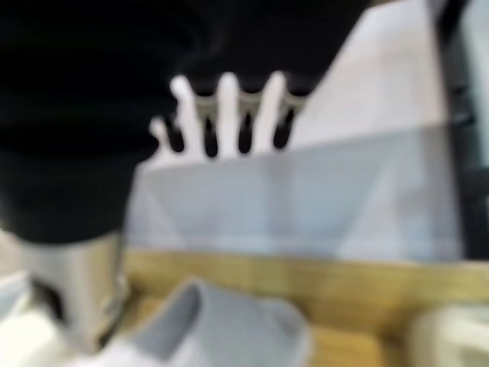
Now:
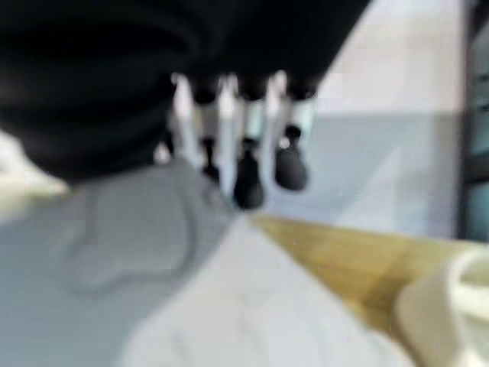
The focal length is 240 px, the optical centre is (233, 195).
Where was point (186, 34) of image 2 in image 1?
on the gripper
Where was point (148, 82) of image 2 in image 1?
moved
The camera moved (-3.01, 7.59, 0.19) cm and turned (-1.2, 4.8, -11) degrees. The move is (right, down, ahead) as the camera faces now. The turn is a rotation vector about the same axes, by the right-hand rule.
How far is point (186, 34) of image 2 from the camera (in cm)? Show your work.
In image 1: it moves with the camera, so can't triangulate
Estimated depth ≈ 5.7 cm
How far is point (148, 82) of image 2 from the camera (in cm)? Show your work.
In image 1: it moved, so can't triangulate
Estimated depth ≈ 7.6 cm
